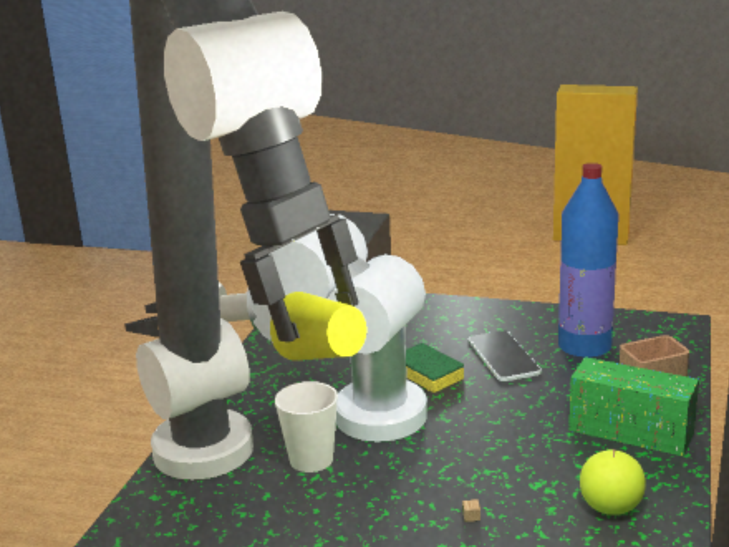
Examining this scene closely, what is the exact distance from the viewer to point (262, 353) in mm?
1806

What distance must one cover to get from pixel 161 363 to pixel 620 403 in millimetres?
628

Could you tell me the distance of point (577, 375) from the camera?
4.953 feet

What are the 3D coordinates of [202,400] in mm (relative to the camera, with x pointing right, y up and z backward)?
(-217, -171, -1453)

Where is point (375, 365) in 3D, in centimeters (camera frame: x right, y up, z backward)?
(1.5, -13.0, -152.0)

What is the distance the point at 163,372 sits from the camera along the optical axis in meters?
1.414

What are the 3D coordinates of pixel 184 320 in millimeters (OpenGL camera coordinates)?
(-232, -61, -1399)

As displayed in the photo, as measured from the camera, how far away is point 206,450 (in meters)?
1.485

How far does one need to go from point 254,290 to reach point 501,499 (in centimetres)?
50.9

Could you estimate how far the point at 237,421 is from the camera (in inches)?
60.92

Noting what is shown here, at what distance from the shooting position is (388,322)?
145.5 cm

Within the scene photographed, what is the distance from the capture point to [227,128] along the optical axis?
1.036m

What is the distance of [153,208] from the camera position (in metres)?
1.332

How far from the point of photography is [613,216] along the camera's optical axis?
1.657m

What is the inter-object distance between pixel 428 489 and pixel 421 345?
0.359m

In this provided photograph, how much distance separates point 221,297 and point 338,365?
0.220 meters
